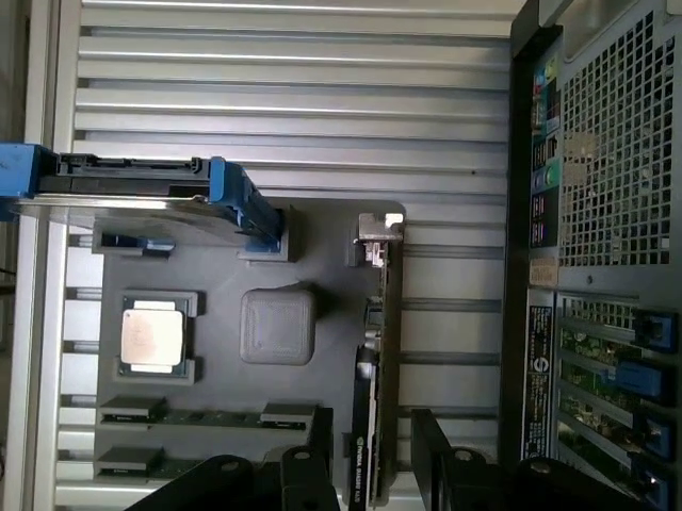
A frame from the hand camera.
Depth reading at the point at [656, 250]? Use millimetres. 173 mm
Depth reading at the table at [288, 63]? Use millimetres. 314 mm
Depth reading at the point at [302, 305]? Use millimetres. 162 mm
